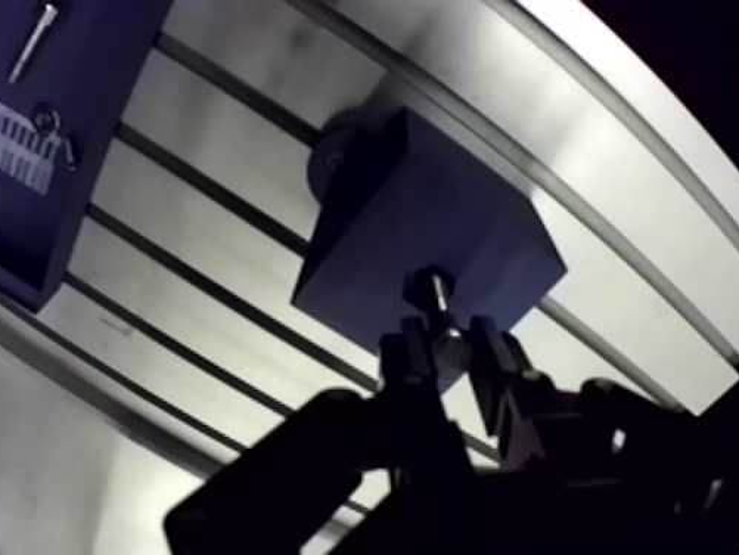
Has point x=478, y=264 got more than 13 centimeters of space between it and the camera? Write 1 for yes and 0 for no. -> 1
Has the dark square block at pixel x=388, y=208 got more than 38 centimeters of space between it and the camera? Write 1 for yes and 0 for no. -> 0
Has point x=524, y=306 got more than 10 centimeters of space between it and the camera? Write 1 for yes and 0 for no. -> 1
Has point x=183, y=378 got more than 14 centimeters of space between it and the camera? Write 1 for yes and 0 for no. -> 1
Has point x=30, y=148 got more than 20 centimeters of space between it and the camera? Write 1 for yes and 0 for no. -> 1
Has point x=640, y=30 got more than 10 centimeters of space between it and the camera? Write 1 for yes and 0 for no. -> 1
